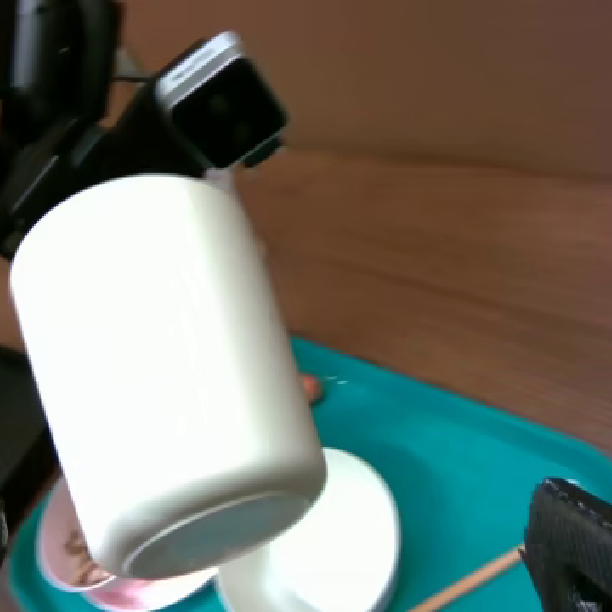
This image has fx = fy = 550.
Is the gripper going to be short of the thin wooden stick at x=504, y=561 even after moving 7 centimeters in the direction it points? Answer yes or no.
Yes.
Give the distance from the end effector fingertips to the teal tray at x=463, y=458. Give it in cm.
32.0 centimeters.
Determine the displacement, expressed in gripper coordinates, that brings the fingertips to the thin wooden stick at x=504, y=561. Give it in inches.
Right 5.5 inches, then down 7.9 inches, then forward 6.2 inches.
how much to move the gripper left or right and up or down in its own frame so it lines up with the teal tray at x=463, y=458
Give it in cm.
Right 13.5 centimeters, then down 18.1 centimeters.
